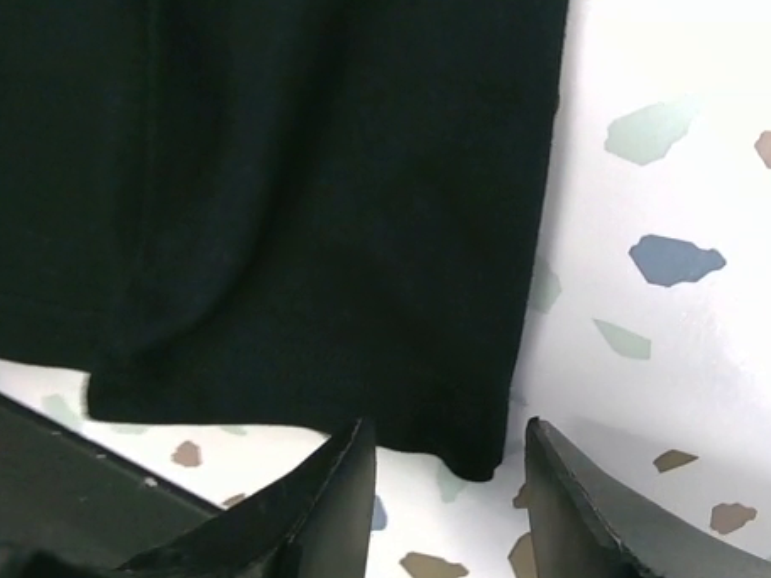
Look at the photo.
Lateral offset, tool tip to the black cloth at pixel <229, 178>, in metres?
0.054 to the left
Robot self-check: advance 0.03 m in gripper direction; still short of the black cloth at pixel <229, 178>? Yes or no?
yes
